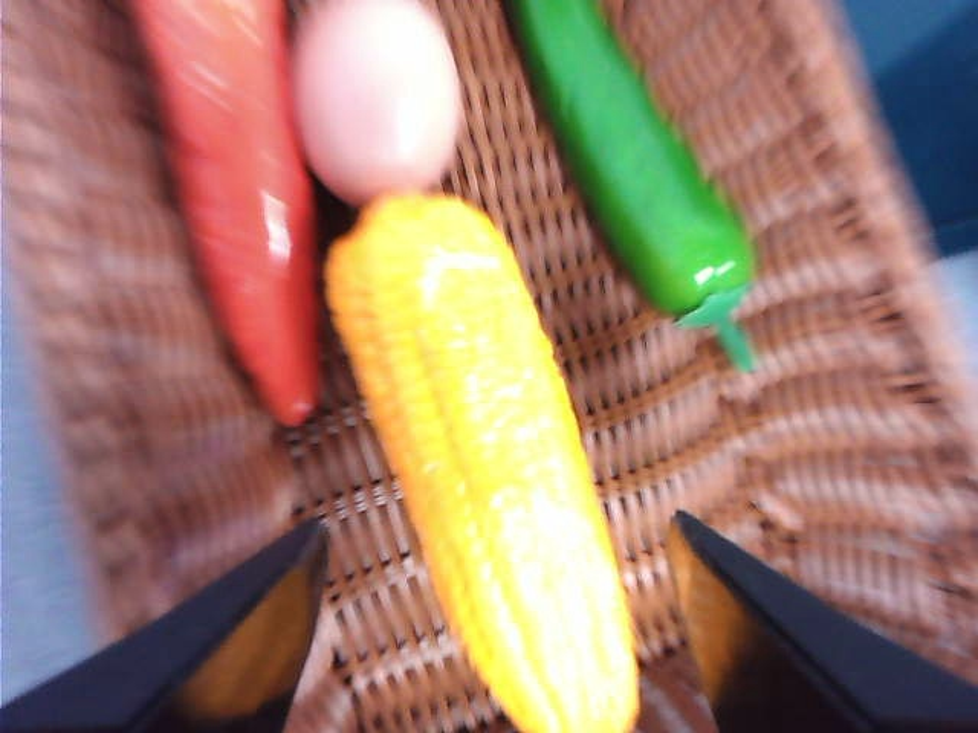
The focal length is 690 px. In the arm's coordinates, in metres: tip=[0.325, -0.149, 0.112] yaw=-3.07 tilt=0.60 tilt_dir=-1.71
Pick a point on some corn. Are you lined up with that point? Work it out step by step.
Corn: pixel (482, 475)
Where the gripper would land if lowered straight down: (485, 532)
Gap right in the picture ≈ -0.001 m
Gap up in the picture ≈ 0.012 m
Picture right, in the arm's axes = (cos(yaw), sin(yaw)) = (cos(-3.07), sin(-3.07)) = (-0.997, -0.072)
Picture up, in the arm's axes = (-sin(yaw), cos(yaw)) = (0.072, -0.997)
Move = gap right · picture right + gap up · picture up = -0.001 · (-0.997, -0.072) + 0.012 · (0.072, -0.997) = (0.002, -0.012) m
Target = tip + move = (0.325, -0.149) + (0.002, -0.012) = (0.327, -0.161) m
Length of the move = √(0.002² + (-0.012)²) = 0.012 m
Lined up (within 0.02 m)? 0.012 < 0.02, so yes
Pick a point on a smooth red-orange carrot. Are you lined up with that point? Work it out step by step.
Smooth red-orange carrot: pixel (239, 199)
Where the gripper would land if lowered straight down: (485, 532)
Gap right in the picture ≈ -0.059 m
Gap up in the picture ≈ 0.079 m
Picture right, in the arm's axes = (cos(yaw), sin(yaw)) = (cos(-3.07), sin(-3.07)) = (-0.997, -0.072)
Picture up, in the arm's axes = (-sin(yaw), cos(yaw)) = (0.072, -0.997)
Move = gap right · picture right + gap up · picture up = -0.059 · (-0.997, -0.072) + 0.079 · (0.072, -0.997) = (0.065, -0.075) m
Target = tip + move = (0.325, -0.149) + (0.065, -0.075) = (0.390, -0.224) m
Length of the move = √(0.065² + (-0.075)²) = 0.099 m
Lined up (within 0.02 m)? 0.099 ≥ 0.02, so no
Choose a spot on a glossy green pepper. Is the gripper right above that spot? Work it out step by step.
Glossy green pepper: pixel (634, 161)
Where the gripper would land if lowered straight down: (485, 532)
Gap right in the picture ≈ 0.042 m
Gap up in the picture ≈ 0.099 m
Picture right, in the arm's axes = (cos(yaw), sin(yaw)) = (cos(-3.07), sin(-3.07)) = (-0.997, -0.072)
Picture up, in the arm's axes = (-sin(yaw), cos(yaw)) = (0.072, -0.997)
Move = gap right · picture right + gap up · picture up = 0.042 · (-0.997, -0.072) + 0.099 · (0.072, -0.997) = (-0.035, -0.102) m
Target = tip + move = (0.325, -0.149) + (-0.035, -0.102) = (0.290, -0.251) m
Length of the move = √((-0.035)² + (-0.102)²) = 0.108 m
Lined up (within 0.02 m)? 0.108 ≥ 0.02, so no
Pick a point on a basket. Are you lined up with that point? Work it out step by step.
Basket: pixel (793, 458)
Where the gripper would land if lowered straight down: (485, 532)
Gap right in the picture ≈ 0.094 m
Gap up in the picture ≈ 0.020 m
Picture right, in the arm's axes = (cos(yaw), sin(yaw)) = (cos(-3.07), sin(-3.07)) = (-0.997, -0.072)
Picture up, in the arm's axes = (-sin(yaw), cos(yaw)) = (0.072, -0.997)
Move = gap right · picture right + gap up · picture up = 0.094 · (-0.997, -0.072) + 0.020 · (0.072, -0.997) = (-0.092, -0.027) m
Target = tip + move = (0.325, -0.149) + (-0.092, -0.027) = (0.233, -0.176) m
Length of the move = √((-0.092)² + (-0.027)²) = 0.096 m
Lined up (within 0.02 m)? 0.096 ≥ 0.02, so no
